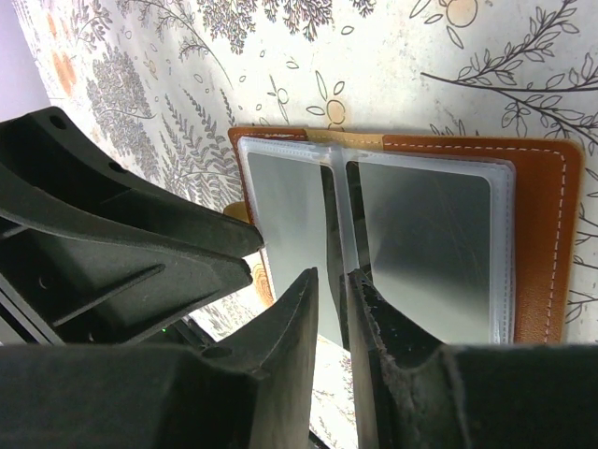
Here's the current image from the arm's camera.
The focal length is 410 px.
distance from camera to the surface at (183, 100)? Maybe 25cm.
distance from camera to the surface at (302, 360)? Maybe 9cm.
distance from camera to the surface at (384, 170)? Maybe 12cm.
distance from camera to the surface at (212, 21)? Maybe 19cm.
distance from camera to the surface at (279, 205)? Maybe 18cm.
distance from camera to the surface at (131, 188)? Maybe 20cm.
